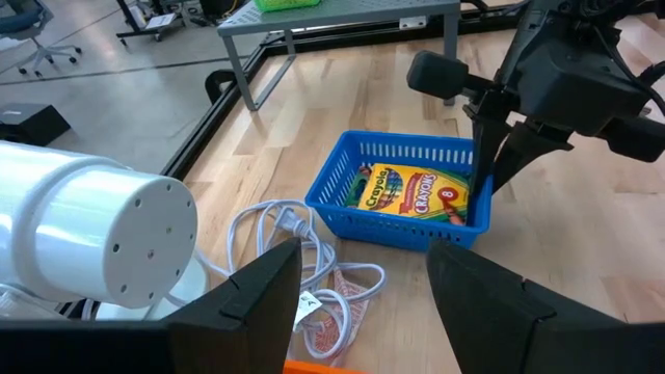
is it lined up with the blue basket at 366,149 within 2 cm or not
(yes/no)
No
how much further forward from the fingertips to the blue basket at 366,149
0.266 m
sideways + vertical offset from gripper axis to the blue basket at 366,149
0.023 m right / 0.028 m down
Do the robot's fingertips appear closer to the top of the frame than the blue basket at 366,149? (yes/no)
No
